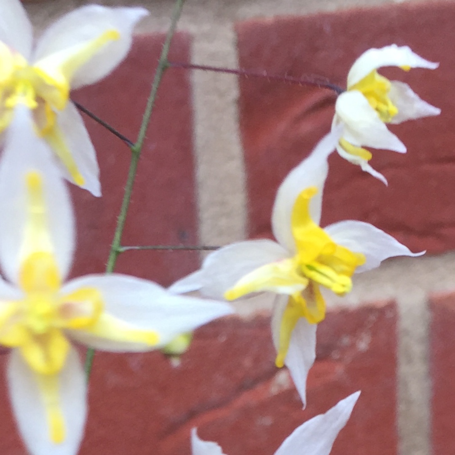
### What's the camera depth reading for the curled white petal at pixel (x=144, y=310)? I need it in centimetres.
11.2

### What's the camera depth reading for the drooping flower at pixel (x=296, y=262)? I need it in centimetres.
12.5

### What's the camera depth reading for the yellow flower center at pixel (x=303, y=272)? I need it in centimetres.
12.6

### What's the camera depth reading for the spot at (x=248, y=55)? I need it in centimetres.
17.5

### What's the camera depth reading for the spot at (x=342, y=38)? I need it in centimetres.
17.7

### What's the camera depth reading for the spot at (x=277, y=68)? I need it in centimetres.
17.7

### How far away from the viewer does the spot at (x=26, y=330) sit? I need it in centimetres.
11.0

